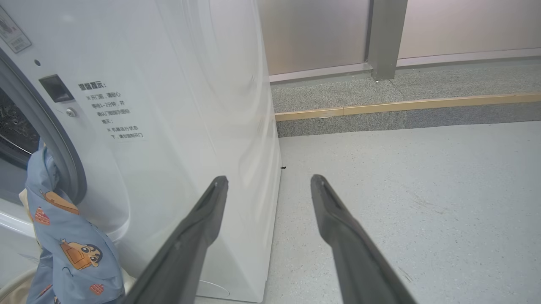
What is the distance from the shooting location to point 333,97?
904mm

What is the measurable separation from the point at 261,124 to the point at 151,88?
32.2 cm

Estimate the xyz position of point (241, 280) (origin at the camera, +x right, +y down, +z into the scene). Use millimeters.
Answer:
(-44, 211, 336)

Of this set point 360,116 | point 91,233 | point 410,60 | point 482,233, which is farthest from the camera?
point 410,60

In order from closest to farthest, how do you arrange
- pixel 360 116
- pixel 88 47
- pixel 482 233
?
pixel 88 47 < pixel 482 233 < pixel 360 116

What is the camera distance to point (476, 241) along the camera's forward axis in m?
0.46

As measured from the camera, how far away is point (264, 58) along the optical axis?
19.89 inches

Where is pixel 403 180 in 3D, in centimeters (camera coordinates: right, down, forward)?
(42.2, 9.1, 64.0)

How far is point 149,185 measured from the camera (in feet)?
0.69

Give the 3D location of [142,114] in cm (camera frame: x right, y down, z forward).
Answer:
(-9.6, -2.8, 15.8)

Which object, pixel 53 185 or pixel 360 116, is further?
pixel 360 116

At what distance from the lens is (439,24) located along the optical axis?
2.900 feet

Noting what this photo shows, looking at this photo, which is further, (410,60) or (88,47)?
(410,60)

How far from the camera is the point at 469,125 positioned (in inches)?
30.96

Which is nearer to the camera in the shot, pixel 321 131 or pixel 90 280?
pixel 90 280

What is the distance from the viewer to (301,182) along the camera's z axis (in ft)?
2.31

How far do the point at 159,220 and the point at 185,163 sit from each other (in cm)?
10.8

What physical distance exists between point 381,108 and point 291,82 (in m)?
0.47

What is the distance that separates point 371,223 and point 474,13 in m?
1.05

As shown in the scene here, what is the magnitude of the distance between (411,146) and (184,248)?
88.2cm

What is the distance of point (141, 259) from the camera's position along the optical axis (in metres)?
0.33

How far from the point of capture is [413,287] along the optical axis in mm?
409

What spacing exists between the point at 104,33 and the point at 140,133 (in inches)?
2.91
